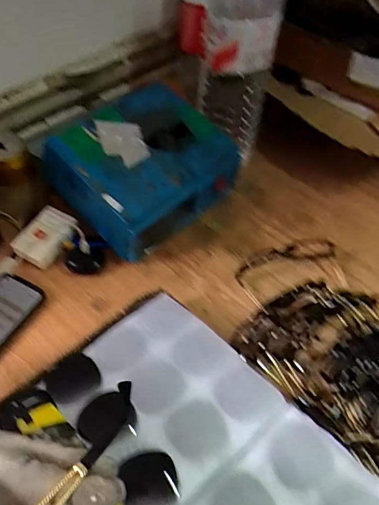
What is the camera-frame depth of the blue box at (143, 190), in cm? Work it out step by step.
Edges: (78, 215), (207, 119)
Physical span across the view ≈ 24.6 cm
Span in pixels = √((207 - 78)² + (215 - 119)²) = 161 px
Focal length ≈ 400 px
Depth = focal length × physical span / span in pixels = 400 × 24.6 / 161 = 61.1 cm
